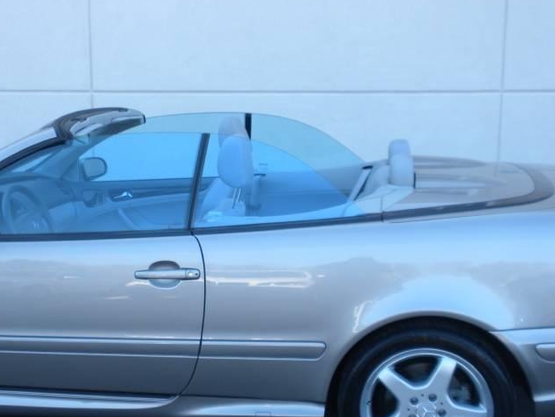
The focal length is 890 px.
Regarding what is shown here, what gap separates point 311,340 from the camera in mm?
3402

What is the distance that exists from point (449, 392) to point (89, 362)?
1.42m

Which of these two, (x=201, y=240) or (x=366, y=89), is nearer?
(x=201, y=240)

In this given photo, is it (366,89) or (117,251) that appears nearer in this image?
(117,251)

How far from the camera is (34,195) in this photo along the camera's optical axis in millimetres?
3849

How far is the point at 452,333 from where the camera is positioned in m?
3.39

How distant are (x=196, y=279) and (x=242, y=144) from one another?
2.08 feet

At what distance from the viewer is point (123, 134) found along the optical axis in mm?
4002

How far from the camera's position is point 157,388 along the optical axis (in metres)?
3.54

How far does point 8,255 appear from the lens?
353 centimetres

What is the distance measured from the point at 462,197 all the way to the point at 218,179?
101 cm

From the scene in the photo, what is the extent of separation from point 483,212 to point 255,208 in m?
0.91

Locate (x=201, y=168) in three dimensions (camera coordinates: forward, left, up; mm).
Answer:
(3784, 325, 169)

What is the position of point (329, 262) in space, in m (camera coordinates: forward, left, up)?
(3.38, -0.20, -0.20)

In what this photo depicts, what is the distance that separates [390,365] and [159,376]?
0.91 m

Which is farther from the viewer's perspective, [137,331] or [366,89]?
[366,89]

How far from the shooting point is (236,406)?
11.5 feet

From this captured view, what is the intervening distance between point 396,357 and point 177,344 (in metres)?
0.85

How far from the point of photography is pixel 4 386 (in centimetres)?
363

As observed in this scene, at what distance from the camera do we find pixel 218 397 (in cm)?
354

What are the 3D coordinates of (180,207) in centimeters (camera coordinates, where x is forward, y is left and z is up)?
(363, 40, 0)
